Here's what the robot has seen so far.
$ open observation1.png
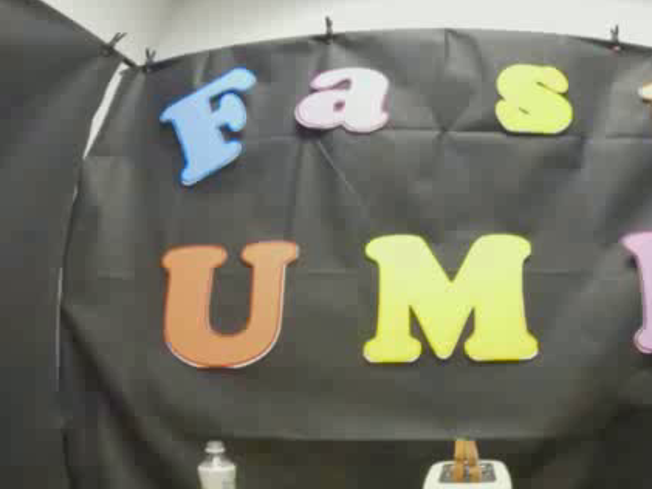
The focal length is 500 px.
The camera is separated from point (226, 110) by 130.8 cm.
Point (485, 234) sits 102.9 cm from the camera.
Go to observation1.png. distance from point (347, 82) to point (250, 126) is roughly 27.6 cm
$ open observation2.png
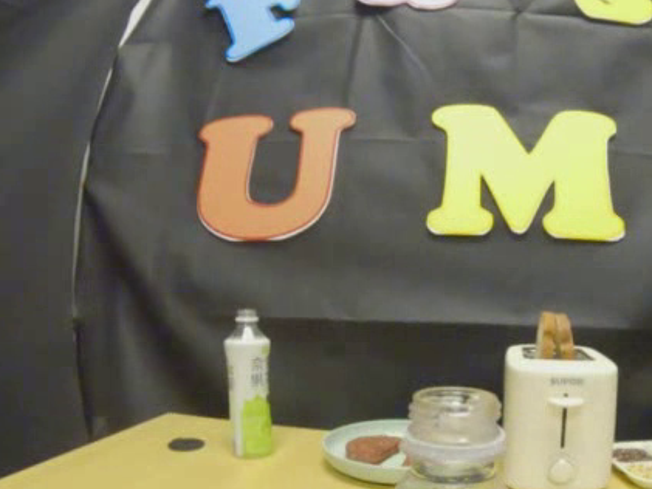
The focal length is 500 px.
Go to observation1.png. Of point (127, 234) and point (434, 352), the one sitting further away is point (127, 234).
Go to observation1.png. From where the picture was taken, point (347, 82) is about 126.4 cm away.
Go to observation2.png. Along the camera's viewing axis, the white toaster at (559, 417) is 43.9 cm out.
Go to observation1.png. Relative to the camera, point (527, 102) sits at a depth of 114.3 cm.
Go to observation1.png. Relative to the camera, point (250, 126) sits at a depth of 127.4 cm.
